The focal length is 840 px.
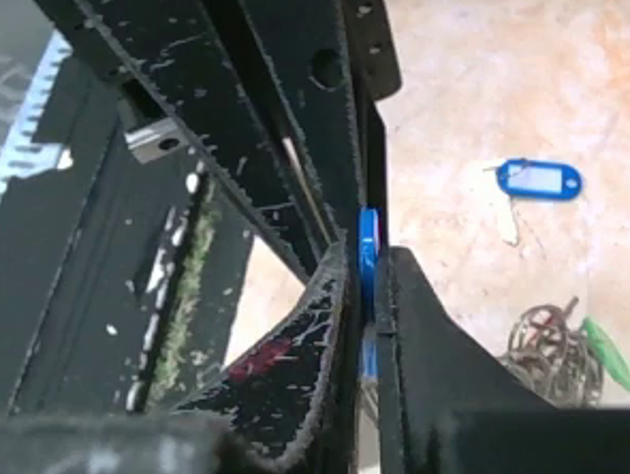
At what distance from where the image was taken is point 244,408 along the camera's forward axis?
0.08m

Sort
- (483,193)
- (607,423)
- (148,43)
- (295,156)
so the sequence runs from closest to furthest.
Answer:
(607,423) → (148,43) → (295,156) → (483,193)

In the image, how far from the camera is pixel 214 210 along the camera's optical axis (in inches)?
19.78

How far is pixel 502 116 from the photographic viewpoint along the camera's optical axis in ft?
1.60

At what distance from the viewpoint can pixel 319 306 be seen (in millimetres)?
117

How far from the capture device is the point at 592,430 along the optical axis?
3.7 cm

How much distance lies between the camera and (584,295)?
43.4 cm

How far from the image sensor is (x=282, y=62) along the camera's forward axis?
0.17 metres

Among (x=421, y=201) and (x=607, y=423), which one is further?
(x=421, y=201)

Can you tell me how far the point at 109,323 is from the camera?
0.47 meters

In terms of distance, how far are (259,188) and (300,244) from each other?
0.054 feet

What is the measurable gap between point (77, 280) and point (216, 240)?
78 millimetres

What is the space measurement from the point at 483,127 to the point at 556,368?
0.487 ft

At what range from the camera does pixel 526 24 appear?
513 mm

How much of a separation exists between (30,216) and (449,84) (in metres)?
0.26

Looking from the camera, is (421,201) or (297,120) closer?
(297,120)

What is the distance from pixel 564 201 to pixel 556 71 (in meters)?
0.09

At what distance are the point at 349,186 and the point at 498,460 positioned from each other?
15.1 cm

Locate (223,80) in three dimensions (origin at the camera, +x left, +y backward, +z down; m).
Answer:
(0.019, -0.174, -0.033)

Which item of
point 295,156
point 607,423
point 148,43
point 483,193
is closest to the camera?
point 607,423

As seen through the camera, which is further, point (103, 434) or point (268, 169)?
point (268, 169)

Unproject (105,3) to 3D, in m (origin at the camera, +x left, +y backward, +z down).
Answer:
(0.039, -0.159, -0.044)

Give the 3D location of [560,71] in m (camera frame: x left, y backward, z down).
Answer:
(-0.150, -0.494, -0.101)
